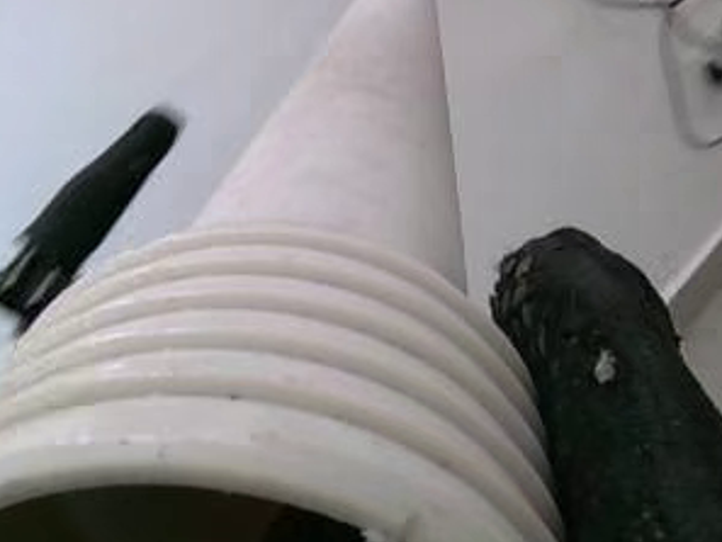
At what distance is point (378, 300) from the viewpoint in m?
0.070

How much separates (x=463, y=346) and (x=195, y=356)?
0.020 meters

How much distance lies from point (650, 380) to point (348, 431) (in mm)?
23

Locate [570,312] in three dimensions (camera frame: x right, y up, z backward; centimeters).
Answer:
(1.7, -0.3, -7.8)

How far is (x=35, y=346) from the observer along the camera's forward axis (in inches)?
2.76

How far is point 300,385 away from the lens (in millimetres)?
61

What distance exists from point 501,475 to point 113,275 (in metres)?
0.033

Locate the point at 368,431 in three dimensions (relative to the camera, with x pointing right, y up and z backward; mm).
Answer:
(1, -10, -61)

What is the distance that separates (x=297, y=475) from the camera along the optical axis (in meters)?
0.057

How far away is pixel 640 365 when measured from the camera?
70mm

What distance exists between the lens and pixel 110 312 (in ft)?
0.232

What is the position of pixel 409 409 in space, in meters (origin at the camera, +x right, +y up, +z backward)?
(0.003, -0.009, -0.062)

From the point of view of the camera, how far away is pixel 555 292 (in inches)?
3.21

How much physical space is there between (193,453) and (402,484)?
0.012 meters

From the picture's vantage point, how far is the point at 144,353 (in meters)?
0.065

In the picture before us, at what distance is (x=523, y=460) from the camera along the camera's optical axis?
66 millimetres
